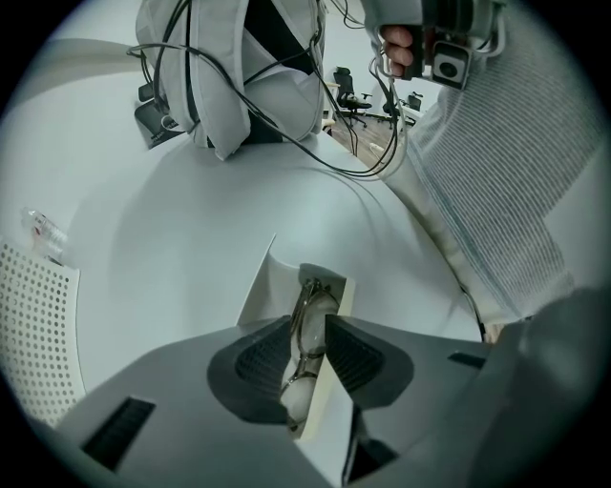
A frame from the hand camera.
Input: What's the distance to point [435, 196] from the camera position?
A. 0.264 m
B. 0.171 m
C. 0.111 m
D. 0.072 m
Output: B.
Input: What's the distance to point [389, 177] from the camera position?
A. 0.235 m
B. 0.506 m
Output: A.
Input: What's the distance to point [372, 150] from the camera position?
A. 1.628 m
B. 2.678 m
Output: A.
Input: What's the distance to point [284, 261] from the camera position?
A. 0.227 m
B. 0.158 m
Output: B.
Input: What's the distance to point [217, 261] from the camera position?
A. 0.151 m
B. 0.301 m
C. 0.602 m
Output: A.
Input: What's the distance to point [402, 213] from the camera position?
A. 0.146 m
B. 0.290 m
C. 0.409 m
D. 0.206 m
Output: D.
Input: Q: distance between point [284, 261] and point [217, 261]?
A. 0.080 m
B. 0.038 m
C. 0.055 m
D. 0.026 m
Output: A.
